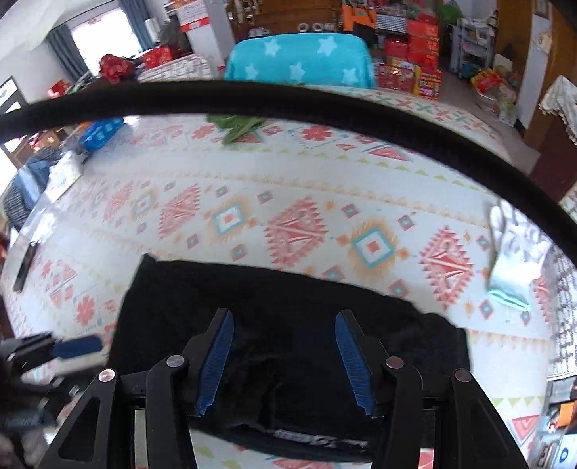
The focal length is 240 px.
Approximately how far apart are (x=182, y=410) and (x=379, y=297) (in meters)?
0.225

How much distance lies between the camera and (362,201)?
1.126ft

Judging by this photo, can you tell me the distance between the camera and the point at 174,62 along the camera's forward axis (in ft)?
2.366

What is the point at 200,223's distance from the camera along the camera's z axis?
36.9 centimetres

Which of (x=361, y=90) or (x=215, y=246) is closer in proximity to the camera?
(x=215, y=246)

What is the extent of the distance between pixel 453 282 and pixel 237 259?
0.944 ft

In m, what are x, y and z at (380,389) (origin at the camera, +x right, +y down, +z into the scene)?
(0.029, 0.048, 0.061)

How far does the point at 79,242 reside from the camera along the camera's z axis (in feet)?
1.348

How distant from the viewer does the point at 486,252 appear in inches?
10.43

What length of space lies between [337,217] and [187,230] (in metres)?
0.230

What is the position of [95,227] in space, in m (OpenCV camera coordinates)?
(-0.434, -0.023, 0.423)

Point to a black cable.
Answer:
(287, 92)

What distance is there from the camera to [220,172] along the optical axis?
43.1 cm

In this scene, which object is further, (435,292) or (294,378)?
(435,292)

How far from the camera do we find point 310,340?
22.1 cm

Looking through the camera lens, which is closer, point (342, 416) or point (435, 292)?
point (342, 416)

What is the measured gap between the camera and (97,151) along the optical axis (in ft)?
2.210

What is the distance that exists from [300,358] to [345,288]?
0.285 feet
